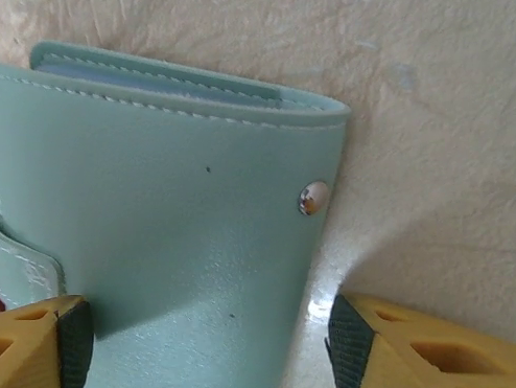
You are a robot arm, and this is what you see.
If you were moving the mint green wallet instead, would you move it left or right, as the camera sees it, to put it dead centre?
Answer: Right.
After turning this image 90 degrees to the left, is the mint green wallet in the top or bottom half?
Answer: Bottom.
